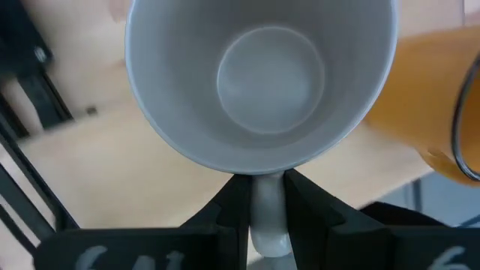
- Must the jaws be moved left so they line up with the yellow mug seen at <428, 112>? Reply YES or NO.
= NO
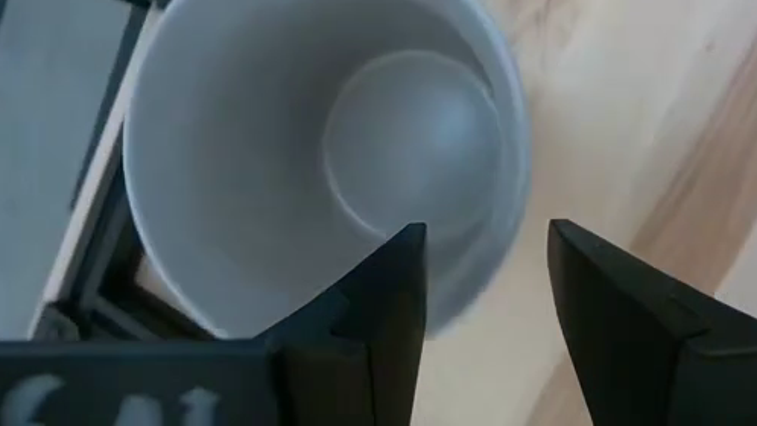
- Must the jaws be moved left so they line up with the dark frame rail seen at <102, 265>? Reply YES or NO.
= YES
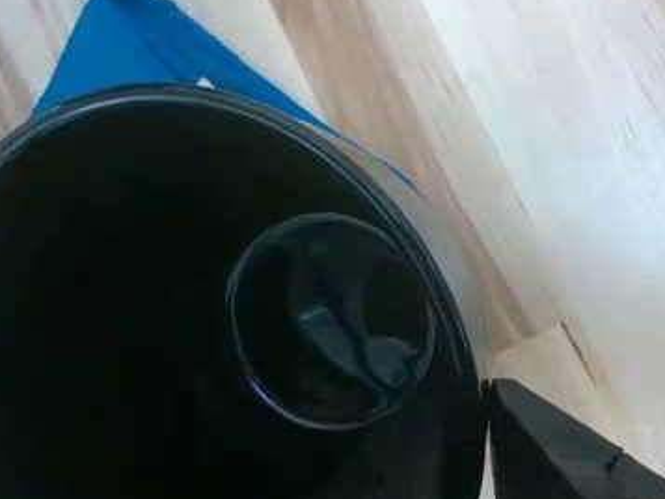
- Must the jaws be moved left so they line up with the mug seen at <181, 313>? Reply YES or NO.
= YES
